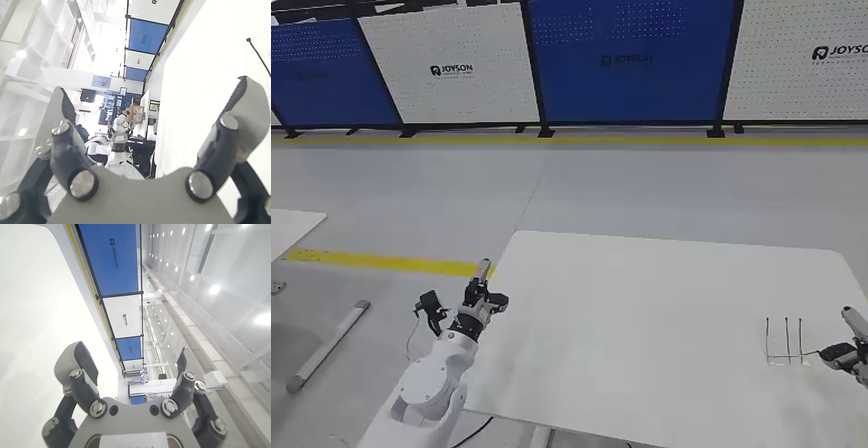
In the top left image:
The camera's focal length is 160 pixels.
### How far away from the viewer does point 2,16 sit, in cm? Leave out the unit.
373.2

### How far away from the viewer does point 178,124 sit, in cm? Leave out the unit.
58.1

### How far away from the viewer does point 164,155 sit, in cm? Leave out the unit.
70.5

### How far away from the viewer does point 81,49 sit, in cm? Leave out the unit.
629.6

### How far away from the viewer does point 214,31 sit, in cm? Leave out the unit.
36.7

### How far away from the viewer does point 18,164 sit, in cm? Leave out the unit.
567.9

